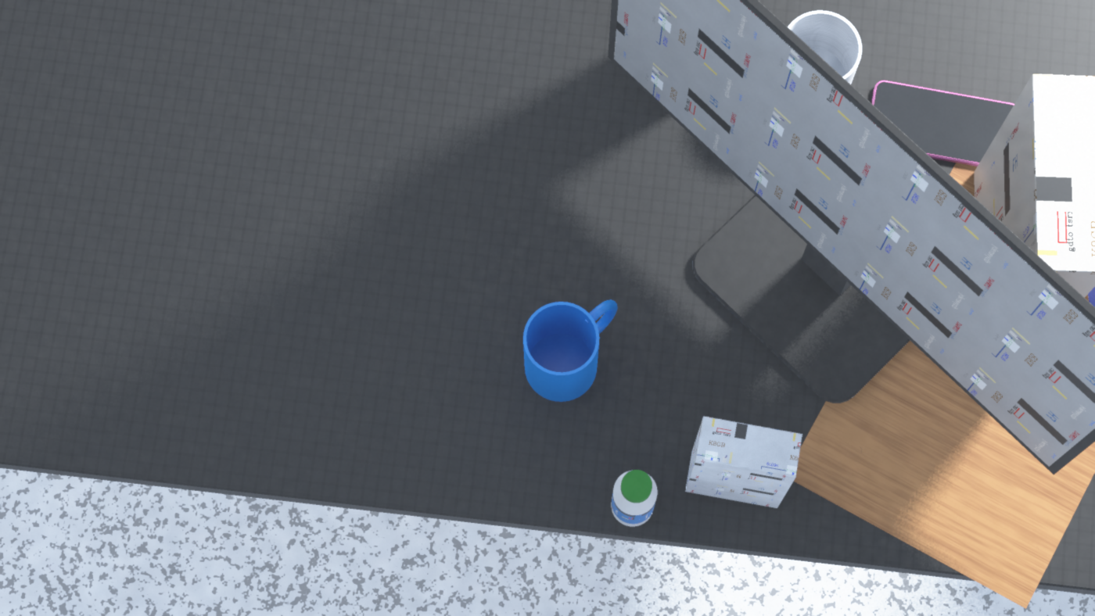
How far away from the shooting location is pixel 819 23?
2.132 metres

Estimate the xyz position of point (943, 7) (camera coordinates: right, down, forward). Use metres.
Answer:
(0.425, -0.323, 2.209)

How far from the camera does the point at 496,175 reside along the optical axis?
215.9 cm

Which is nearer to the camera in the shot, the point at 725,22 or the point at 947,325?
the point at 725,22

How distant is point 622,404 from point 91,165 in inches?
24.10

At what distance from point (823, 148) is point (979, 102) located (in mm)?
423

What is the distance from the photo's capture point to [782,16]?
2207mm

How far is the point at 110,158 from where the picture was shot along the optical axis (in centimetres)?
216.5

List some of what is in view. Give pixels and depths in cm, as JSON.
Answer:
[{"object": "box", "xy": [743, 462], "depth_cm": 191.0}, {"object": "phone", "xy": [942, 119], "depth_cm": 216.6}]

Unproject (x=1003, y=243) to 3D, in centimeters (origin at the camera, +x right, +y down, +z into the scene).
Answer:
(36.8, -5.2, 165.8)

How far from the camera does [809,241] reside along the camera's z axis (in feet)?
6.646

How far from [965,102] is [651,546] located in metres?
0.956

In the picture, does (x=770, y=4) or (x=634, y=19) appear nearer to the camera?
(x=634, y=19)

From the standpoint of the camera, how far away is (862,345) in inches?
82.59

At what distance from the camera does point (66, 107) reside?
218.1cm

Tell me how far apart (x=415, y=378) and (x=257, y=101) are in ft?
1.144

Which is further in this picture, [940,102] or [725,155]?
[940,102]

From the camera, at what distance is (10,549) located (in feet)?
9.493
